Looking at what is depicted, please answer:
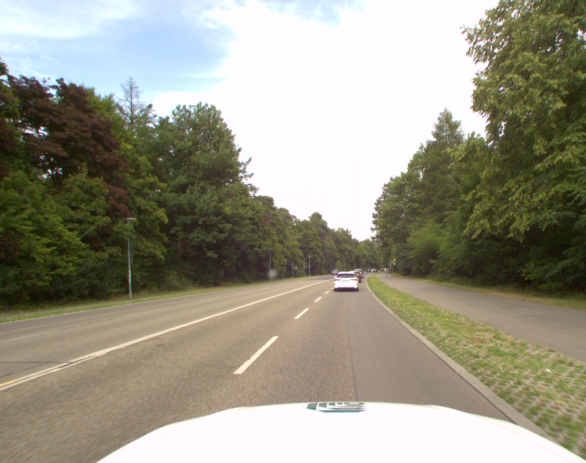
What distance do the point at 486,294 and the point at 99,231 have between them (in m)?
23.6

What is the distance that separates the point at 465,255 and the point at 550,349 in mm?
20090

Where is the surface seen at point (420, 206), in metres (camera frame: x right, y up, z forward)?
(18.06, 3.41, 48.60)

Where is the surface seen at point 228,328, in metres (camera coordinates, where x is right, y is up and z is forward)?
(-1.67, -2.56, 9.45)

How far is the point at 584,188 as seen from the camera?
1116cm

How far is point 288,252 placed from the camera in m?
76.6

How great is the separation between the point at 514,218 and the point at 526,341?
1060 cm

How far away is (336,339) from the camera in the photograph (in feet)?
24.2

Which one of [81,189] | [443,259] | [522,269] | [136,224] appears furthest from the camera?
[443,259]

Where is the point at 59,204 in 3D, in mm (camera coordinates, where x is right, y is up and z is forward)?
(-12896, 1367, 21745)

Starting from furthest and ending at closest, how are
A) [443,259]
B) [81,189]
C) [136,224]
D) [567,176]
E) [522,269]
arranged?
[443,259]
[136,224]
[81,189]
[522,269]
[567,176]

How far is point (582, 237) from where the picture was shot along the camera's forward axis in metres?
12.8

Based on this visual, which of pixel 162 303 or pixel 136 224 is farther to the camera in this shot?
pixel 136 224

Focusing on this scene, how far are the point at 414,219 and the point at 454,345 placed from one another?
46.7 metres

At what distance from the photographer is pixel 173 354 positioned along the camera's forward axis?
6604mm

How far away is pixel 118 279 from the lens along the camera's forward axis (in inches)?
1075

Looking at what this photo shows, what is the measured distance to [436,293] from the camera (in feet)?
63.7

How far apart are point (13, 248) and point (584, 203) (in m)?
24.4

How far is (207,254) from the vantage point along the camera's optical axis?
41500mm

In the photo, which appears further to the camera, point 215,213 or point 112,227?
point 215,213

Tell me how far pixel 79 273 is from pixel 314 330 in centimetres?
1772

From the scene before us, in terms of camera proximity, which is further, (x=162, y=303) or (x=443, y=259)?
(x=443, y=259)

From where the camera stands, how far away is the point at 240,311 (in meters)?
13.5
